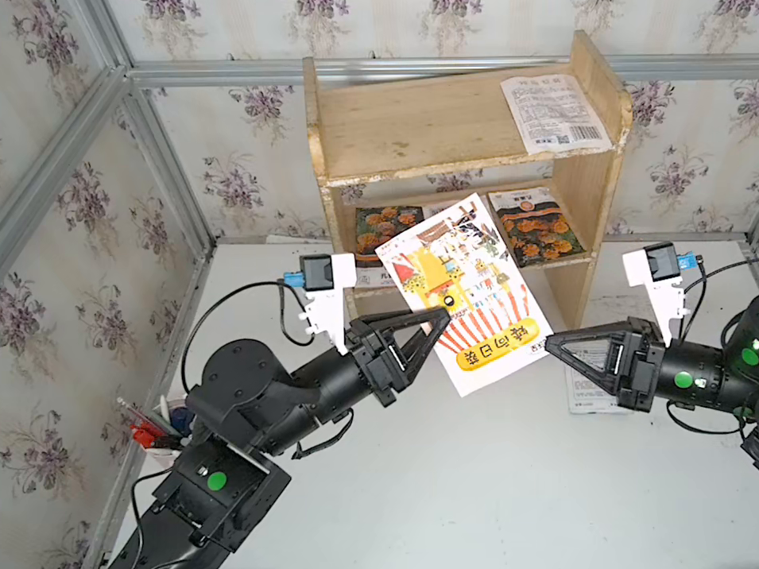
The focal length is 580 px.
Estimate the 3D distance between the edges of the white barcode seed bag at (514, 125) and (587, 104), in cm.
11.1
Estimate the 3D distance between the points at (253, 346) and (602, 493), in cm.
63.1
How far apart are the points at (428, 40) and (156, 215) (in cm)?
60.3
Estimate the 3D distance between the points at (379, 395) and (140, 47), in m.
0.786
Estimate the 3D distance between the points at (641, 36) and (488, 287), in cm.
63.3
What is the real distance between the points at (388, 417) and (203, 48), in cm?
68.1
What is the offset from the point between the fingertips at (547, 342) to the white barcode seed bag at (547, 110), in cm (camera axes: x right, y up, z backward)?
3.2, 29.3, -21.7
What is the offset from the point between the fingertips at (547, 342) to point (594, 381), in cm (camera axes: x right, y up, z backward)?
4.1, -3.5, 2.0
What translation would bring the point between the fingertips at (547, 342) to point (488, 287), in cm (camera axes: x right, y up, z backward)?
-5.8, 5.3, 0.4
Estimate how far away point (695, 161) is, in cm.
114.9
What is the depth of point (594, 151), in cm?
75.0
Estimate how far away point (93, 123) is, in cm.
83.9
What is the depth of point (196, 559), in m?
0.447
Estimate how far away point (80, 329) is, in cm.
88.7
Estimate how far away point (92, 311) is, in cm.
90.8
